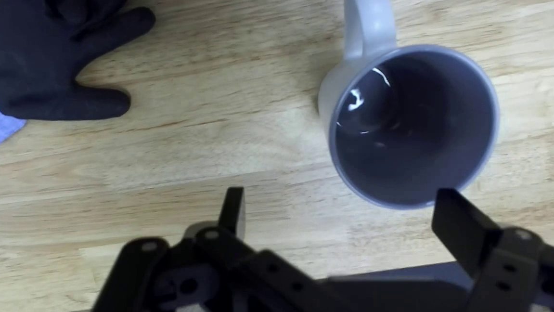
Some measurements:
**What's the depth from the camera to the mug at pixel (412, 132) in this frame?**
255 millimeters

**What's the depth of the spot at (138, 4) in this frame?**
278 millimeters

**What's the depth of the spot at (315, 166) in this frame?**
317 millimeters

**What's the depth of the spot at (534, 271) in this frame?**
91 millimeters

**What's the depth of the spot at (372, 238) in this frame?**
338 millimeters

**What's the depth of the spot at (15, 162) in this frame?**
318 millimeters

